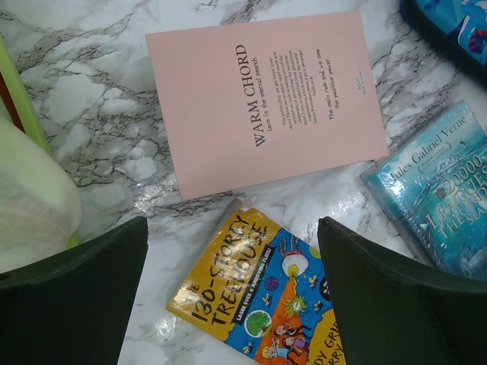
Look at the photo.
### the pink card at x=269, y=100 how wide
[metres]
0.15 m

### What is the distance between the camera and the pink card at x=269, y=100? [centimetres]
29 cm

